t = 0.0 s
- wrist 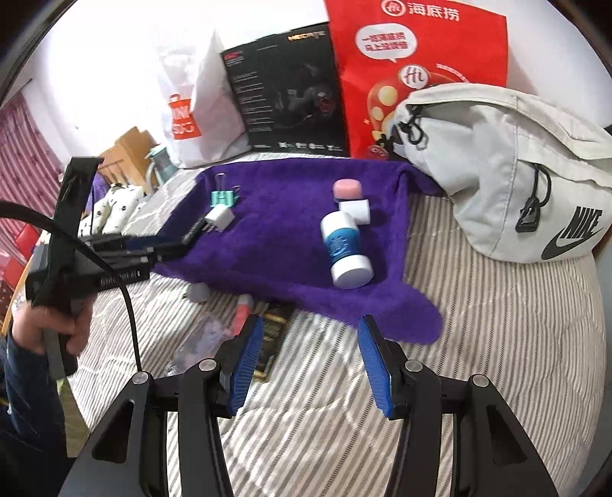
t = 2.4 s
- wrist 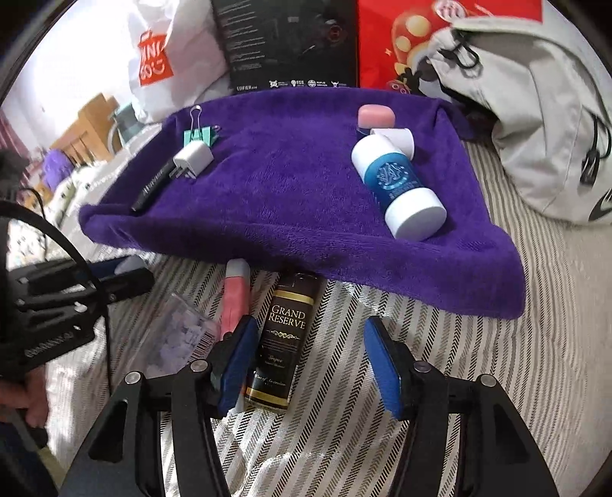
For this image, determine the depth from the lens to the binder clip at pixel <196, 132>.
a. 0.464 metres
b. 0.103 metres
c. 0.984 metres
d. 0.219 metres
d
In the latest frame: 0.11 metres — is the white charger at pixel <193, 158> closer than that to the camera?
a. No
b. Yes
a
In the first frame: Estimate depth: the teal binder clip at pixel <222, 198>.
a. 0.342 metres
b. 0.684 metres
a
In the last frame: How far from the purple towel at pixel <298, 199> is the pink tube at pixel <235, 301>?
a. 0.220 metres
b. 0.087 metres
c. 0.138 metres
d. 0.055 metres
b
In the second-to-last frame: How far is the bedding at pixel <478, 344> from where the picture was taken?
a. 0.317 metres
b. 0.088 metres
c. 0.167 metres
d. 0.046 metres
c
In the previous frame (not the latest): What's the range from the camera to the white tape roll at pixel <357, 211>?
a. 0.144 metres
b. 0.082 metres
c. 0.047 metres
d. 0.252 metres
d
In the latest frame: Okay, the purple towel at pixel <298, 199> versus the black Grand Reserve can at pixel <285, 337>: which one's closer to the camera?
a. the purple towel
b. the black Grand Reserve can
b
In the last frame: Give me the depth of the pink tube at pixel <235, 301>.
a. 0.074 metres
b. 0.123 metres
b
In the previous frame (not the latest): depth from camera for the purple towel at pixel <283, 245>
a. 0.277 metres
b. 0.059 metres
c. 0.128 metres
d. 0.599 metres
a
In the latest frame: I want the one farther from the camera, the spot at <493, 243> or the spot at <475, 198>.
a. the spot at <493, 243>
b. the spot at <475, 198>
b
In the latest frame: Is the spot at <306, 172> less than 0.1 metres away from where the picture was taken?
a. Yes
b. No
b
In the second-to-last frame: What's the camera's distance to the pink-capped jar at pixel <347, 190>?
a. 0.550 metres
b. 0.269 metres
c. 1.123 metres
b
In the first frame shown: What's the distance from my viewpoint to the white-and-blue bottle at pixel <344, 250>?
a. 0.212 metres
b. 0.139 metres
a
